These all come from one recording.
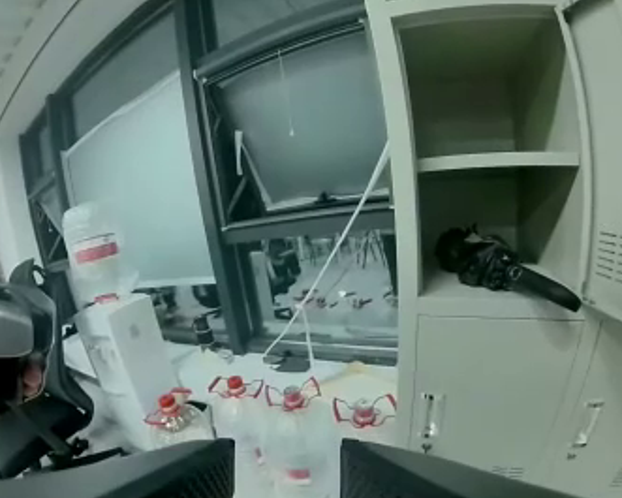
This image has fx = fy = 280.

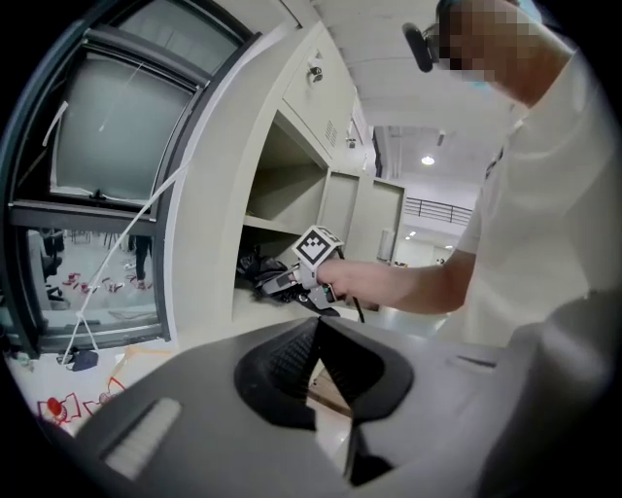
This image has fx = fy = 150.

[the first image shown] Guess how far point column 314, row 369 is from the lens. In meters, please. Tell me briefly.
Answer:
Looks like 1.23 m.
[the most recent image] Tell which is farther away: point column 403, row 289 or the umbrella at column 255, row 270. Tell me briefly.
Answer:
The umbrella at column 255, row 270, by depth.
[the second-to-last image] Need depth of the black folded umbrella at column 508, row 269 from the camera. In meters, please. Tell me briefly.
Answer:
Around 0.39 m.
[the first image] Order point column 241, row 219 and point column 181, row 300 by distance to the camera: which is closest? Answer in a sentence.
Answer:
Point column 241, row 219 is closer to the camera.
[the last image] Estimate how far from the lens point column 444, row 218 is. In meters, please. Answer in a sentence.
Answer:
It's roughly 5.13 m from the lens.
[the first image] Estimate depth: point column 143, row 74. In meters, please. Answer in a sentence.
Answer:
It's roughly 1.63 m from the lens.
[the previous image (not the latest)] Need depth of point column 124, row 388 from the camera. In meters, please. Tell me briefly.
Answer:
Depth: 1.06 m.
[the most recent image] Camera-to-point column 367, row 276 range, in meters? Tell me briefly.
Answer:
0.26 m, roughly.
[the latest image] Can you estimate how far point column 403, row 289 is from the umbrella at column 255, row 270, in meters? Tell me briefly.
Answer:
Close to 0.33 m.
